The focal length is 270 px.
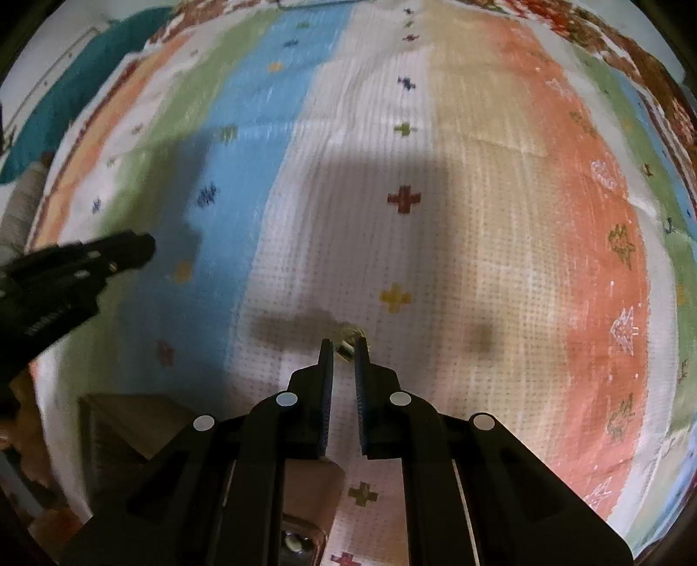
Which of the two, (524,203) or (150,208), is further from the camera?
(150,208)

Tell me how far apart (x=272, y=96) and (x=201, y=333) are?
204mm

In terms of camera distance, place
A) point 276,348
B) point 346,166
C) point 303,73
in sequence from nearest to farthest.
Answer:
point 276,348
point 346,166
point 303,73

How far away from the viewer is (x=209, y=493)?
4.3cm

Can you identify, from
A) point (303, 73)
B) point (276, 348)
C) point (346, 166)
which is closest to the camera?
point (276, 348)

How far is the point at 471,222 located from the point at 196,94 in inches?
12.48

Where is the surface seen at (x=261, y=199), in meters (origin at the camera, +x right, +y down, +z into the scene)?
(-0.057, -0.055, 0.162)

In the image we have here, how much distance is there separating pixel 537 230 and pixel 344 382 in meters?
0.15

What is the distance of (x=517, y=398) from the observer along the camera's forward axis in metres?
0.12

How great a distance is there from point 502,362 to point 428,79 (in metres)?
0.22

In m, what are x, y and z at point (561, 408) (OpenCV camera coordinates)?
(0.128, 0.075, 0.110)

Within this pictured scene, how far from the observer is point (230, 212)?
0.538 ft

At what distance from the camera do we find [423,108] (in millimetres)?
165

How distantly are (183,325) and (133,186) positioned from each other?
16.9 centimetres

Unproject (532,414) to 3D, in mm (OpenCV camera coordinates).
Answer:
(104, 74, 112)

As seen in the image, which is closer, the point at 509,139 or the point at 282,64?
the point at 509,139

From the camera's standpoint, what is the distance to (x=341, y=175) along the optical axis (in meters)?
0.16

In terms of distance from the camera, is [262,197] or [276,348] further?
[262,197]

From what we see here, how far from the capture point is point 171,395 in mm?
140

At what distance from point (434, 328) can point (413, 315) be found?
12 mm

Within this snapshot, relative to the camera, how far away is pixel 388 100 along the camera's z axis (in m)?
0.17

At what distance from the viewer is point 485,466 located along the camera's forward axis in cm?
4.7

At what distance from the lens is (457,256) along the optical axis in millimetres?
138
